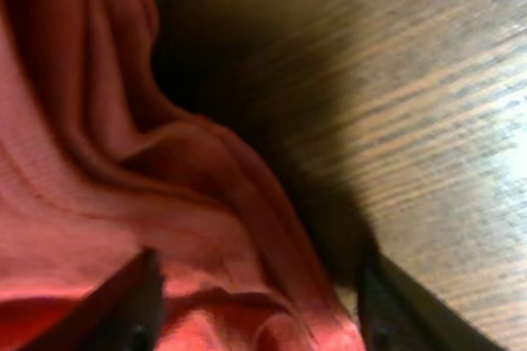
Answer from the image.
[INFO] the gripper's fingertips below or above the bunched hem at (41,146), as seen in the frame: below
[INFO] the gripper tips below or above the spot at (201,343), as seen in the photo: above
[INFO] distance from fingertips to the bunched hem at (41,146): 2 inches
